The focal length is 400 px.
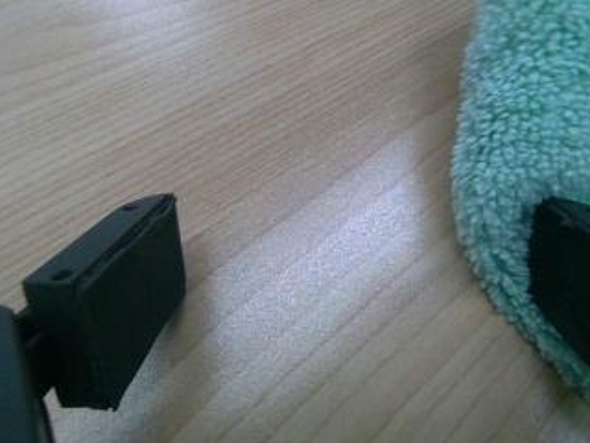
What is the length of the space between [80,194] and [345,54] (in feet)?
0.298

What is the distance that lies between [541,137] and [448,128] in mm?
38

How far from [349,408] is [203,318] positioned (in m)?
0.040

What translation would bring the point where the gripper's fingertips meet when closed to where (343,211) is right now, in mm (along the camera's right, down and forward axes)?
(0, 2, 1)

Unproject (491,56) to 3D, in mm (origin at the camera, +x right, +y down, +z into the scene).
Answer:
(46, -39, 90)

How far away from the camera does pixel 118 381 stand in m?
0.070

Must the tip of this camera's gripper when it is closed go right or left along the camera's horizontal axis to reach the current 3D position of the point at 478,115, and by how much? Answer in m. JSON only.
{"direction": "right", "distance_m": 0.029}

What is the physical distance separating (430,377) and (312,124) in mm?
76

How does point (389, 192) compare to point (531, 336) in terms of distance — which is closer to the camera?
point (531, 336)

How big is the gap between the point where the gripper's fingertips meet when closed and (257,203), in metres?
0.024

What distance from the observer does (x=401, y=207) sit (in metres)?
0.107

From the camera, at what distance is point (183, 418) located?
0.292 feet

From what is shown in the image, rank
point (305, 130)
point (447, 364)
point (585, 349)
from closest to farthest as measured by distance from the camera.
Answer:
point (585, 349)
point (447, 364)
point (305, 130)

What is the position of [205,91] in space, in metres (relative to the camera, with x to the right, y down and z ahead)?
(-0.028, -0.041, 0.127)

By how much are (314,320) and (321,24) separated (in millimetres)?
101

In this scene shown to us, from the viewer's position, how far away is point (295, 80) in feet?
0.418

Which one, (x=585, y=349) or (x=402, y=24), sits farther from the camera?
(x=402, y=24)

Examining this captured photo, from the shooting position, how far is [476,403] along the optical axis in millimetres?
86

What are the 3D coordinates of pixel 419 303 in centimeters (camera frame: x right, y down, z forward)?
(3.1, 2.0, 9.6)

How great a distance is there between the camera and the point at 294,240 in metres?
0.105

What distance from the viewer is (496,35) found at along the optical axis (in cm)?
8.9

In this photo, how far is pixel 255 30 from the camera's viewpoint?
0.138 metres

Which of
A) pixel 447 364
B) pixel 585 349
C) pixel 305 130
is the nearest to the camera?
pixel 585 349

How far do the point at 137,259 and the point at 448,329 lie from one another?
0.071 metres

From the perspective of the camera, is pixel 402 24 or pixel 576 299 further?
pixel 402 24

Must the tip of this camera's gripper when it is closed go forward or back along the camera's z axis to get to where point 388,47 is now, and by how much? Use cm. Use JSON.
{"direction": "forward", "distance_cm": 2.5}

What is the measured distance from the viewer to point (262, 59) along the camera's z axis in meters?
0.132
